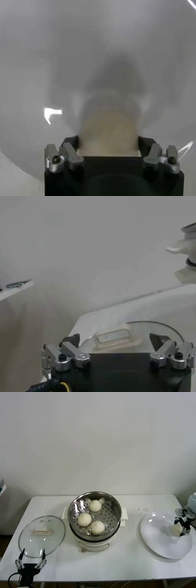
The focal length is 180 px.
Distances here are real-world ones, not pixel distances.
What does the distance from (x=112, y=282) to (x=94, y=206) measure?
292mm

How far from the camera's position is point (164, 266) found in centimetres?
65.7

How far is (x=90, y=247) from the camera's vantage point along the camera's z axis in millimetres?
690

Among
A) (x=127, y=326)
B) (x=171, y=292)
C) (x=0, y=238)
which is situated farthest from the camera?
(x=0, y=238)

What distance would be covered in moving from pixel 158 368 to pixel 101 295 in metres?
0.594

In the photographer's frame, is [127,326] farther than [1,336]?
No

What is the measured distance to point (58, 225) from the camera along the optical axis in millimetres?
689

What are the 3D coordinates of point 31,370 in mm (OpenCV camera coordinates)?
(-345, 395, 919)

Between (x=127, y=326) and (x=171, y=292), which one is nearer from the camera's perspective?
(x=127, y=326)

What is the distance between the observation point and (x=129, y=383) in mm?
130

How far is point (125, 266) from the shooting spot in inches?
26.91

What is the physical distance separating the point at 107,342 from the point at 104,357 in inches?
8.52

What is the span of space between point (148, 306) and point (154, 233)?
0.269 m

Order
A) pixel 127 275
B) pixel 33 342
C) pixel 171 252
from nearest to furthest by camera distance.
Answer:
1. pixel 171 252
2. pixel 127 275
3. pixel 33 342

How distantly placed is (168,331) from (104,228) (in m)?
0.444

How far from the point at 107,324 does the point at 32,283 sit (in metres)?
0.317

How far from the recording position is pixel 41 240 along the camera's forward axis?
2.359 ft

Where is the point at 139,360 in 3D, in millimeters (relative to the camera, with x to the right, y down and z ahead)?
(39, 62, 162)

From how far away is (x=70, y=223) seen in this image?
0.678 metres

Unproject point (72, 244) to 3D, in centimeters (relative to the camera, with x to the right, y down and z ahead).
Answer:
(-9.9, -19.7, 69.9)

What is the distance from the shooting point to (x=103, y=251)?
68.4 cm

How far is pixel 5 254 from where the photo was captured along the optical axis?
76.7 cm
